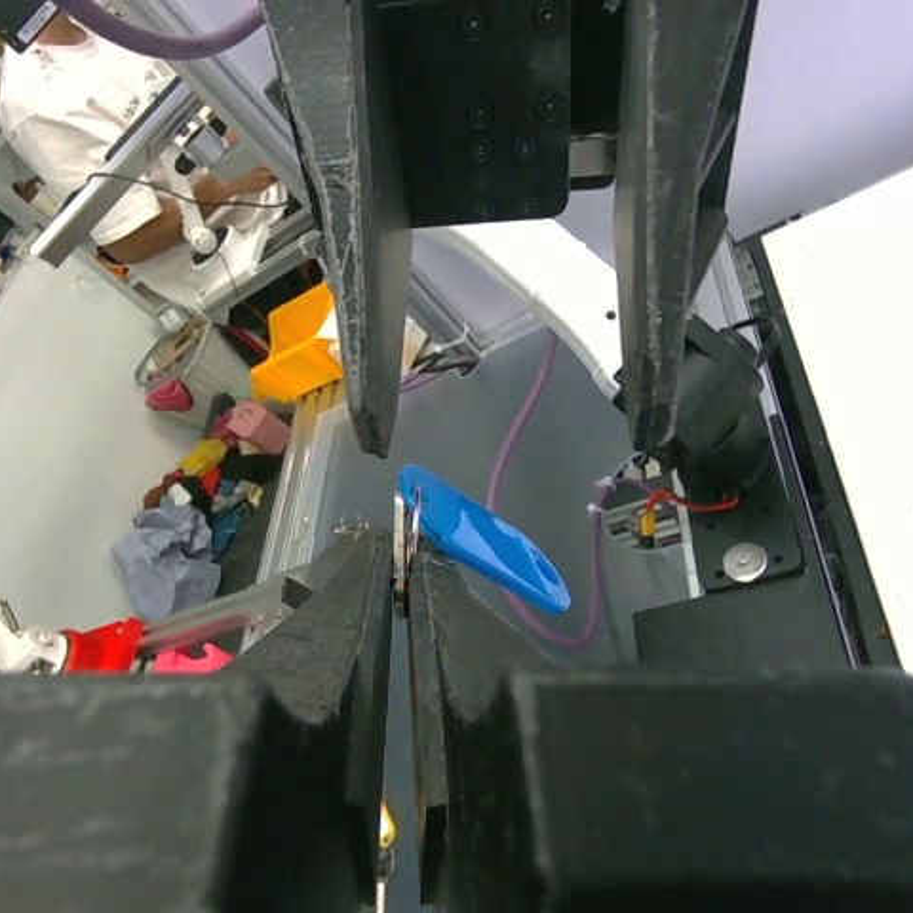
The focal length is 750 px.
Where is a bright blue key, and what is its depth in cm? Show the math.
Position in the image: (459, 524)
Endpoints: (399, 488), (569, 597)
Size in pixels = √((569 − 399)² + (597 − 488)²) = 202 px
True size ≈ 4.0 cm
Depth = focal length × true size ÷ size in pixels = 750 × 4.0 ÷ 202 = 14.9 cm
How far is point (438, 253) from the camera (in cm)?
78.0
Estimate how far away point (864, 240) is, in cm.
61.1
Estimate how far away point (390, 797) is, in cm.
60.1
